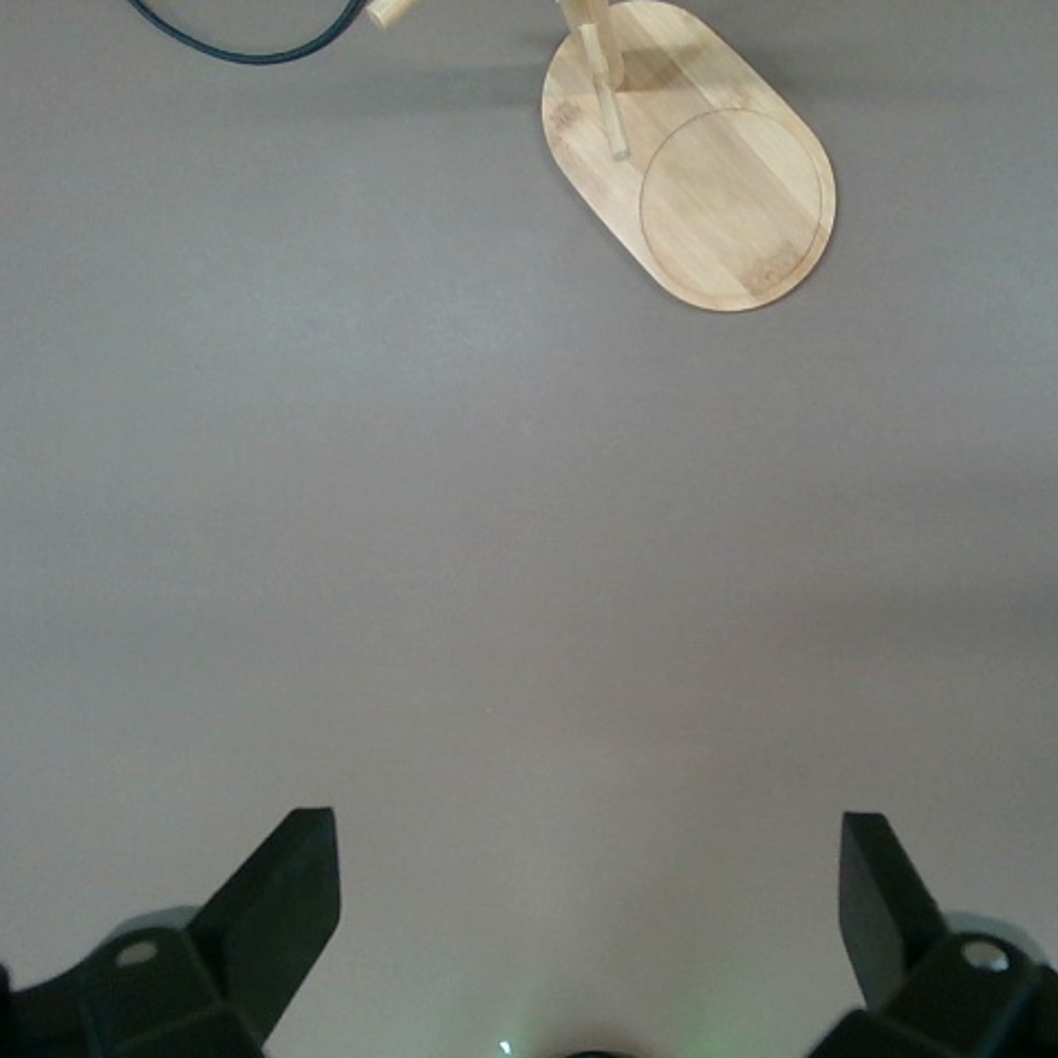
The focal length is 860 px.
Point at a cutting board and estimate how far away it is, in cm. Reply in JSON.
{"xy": [719, 199], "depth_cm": 56.4}
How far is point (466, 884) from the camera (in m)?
0.676
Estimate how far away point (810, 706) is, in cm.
63.2
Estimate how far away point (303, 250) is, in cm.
59.5
